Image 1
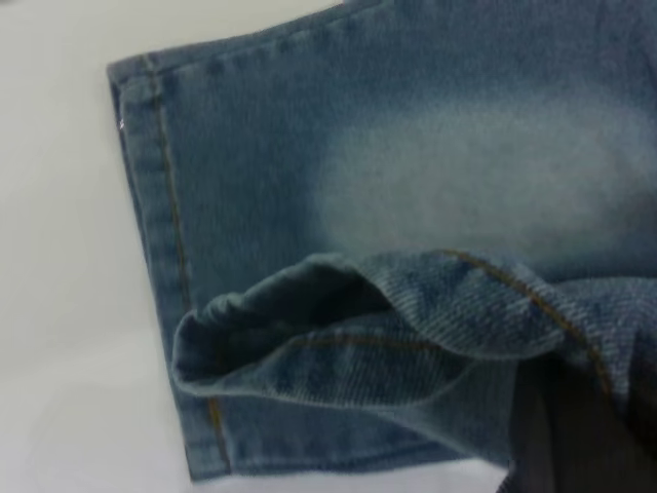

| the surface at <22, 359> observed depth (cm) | 26.8 |
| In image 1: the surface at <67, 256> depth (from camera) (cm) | 28.3 |
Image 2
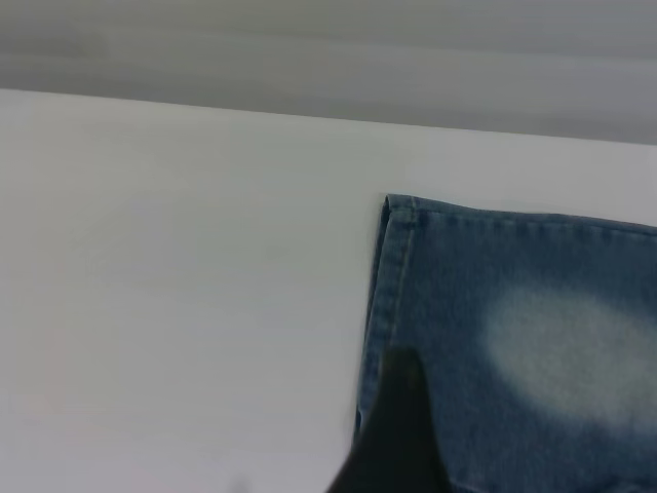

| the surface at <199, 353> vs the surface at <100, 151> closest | surface at <199, 353> |
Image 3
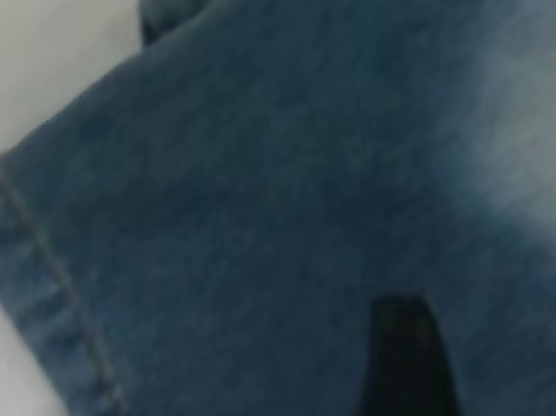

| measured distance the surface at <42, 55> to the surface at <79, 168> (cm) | 4.8 |
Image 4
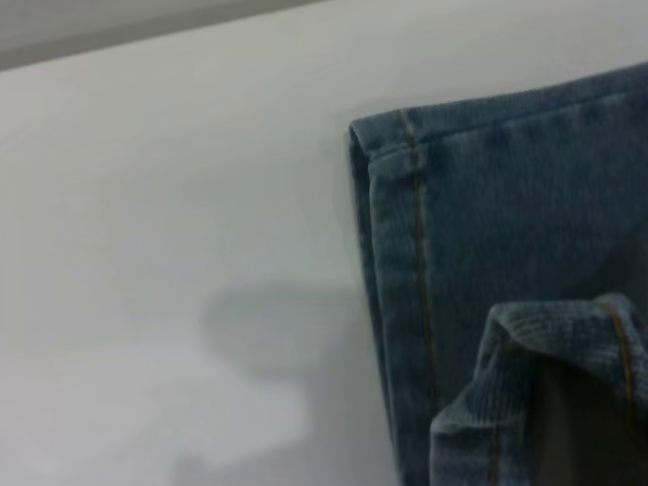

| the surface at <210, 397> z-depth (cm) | 22.6 |
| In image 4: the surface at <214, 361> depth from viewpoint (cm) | 22.9 |
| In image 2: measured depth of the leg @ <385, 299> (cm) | 43.4 |
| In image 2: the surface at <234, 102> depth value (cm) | 53.3 |
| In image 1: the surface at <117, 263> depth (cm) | 28.3 |
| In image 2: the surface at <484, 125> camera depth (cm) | 56.1 |
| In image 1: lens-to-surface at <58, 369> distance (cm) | 26.8 |
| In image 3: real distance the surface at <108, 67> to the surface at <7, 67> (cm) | 2.9 |
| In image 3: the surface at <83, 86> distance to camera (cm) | 25.9 |
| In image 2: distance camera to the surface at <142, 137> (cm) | 47.9 |
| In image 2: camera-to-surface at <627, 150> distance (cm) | 54.9 |
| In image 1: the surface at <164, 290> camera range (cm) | 27.6 |
